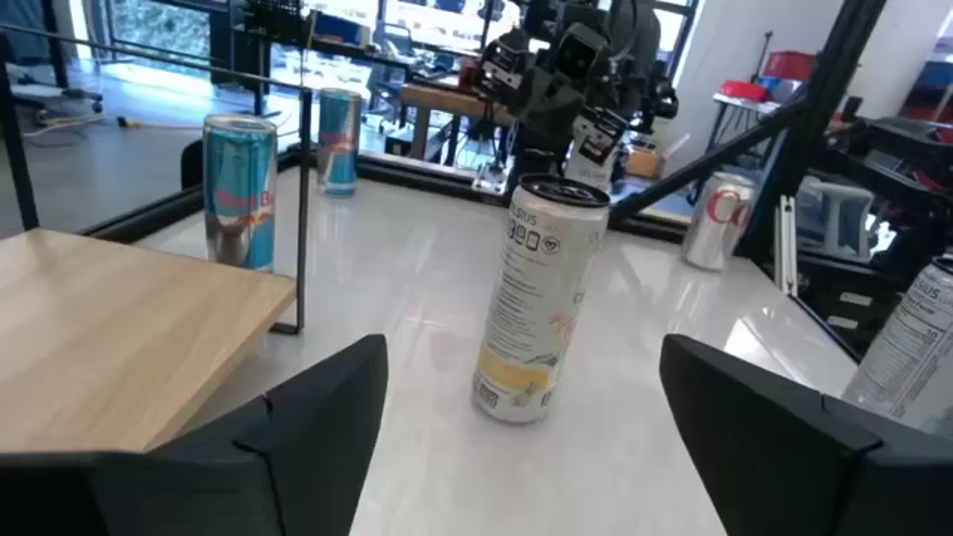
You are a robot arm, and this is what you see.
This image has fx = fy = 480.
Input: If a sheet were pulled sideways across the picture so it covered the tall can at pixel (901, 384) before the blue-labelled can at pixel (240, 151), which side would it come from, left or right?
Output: right
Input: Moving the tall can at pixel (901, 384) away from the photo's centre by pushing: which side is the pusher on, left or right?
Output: left
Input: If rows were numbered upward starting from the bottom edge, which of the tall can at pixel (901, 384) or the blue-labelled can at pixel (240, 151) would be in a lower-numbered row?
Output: the tall can
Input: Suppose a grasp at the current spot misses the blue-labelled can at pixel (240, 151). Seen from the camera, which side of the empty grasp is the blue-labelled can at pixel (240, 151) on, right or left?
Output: left
